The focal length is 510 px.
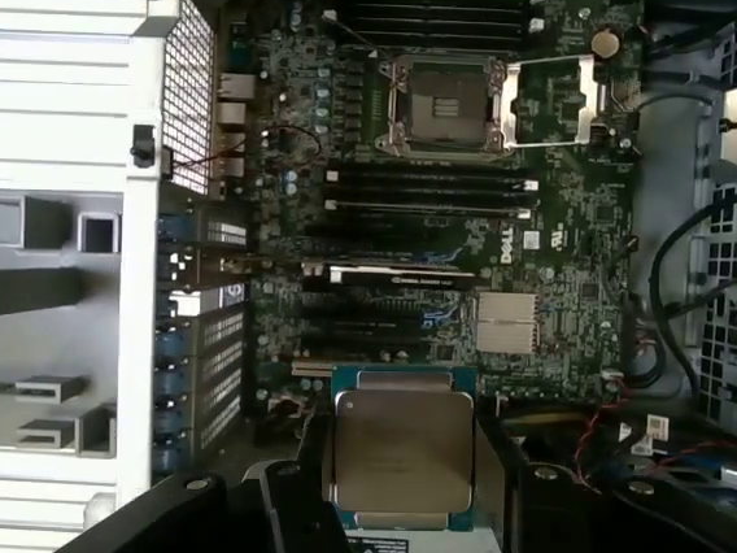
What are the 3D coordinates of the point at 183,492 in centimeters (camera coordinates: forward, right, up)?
(9.8, -3.6, -4.2)

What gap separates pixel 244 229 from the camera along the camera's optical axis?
0.37m

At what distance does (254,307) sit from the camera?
0.39 m

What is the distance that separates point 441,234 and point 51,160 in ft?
1.04

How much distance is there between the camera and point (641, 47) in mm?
382

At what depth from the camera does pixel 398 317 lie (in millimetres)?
386

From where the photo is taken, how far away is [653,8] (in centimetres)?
39.1

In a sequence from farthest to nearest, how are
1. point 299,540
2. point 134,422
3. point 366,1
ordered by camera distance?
point 366,1 → point 134,422 → point 299,540

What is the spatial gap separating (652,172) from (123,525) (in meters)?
0.42

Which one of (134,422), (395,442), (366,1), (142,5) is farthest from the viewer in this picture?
(142,5)

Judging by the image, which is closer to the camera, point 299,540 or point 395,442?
point 299,540

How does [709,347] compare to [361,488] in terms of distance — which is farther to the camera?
[709,347]

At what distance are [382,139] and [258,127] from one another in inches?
3.59

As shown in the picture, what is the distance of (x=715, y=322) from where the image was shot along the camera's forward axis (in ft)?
1.24

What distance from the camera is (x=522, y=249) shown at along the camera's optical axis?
38.5 centimetres

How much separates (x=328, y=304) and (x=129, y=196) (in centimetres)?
18.0

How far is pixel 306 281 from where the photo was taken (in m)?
0.38

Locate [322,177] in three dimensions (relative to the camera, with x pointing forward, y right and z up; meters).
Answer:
(0.380, -0.034, 0.073)

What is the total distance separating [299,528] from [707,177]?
1.414ft

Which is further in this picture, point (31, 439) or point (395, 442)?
point (31, 439)

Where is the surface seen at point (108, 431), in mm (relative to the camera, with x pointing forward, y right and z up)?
(390, -201, -120)

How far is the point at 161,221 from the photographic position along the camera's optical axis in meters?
0.26

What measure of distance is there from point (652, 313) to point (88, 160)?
1.502 feet
